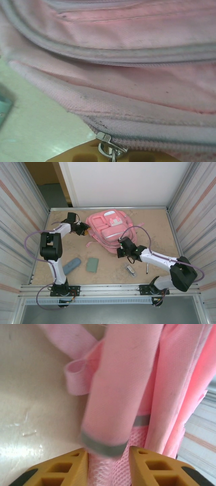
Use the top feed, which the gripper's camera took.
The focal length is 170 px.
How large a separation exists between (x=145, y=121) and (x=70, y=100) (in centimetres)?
3.5

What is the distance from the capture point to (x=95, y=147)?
0.253 ft

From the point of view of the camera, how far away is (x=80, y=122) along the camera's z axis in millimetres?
188

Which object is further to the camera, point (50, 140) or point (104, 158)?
point (50, 140)

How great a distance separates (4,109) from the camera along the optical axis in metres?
0.207

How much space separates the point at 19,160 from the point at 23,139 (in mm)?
25

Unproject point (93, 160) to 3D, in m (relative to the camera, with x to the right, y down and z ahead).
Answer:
(-0.006, 0.035, 0.072)

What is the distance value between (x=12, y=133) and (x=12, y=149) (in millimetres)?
18

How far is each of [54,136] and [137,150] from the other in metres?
0.147

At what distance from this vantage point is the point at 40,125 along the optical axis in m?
0.201

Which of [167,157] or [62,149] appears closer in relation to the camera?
[167,157]

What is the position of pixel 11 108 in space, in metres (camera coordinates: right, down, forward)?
(-0.122, 0.035, 0.216)

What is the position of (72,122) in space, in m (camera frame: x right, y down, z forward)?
(-0.040, 0.046, 0.191)

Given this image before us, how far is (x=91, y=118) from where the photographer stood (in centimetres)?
7.3

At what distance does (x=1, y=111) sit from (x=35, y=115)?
0.135 feet

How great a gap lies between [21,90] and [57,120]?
0.213ft

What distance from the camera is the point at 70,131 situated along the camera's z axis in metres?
0.189

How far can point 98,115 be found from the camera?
0.236 ft

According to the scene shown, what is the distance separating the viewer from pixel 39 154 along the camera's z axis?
7.69 inches

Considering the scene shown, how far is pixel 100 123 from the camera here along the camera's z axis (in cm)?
7.1
